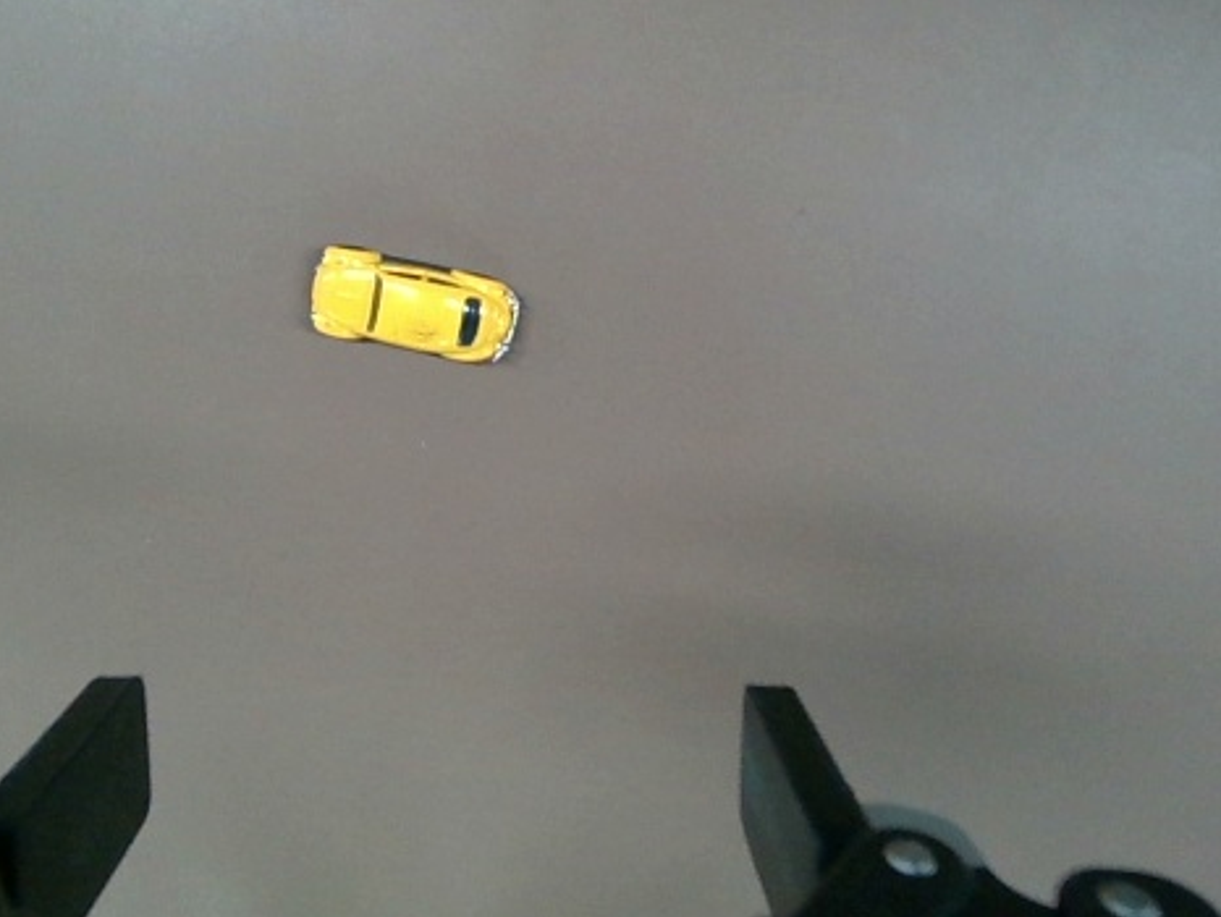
The width across the yellow beetle car works out to 4.6 cm.
In the real world, the longest dimension of the yellow beetle car is about 10.7 cm.
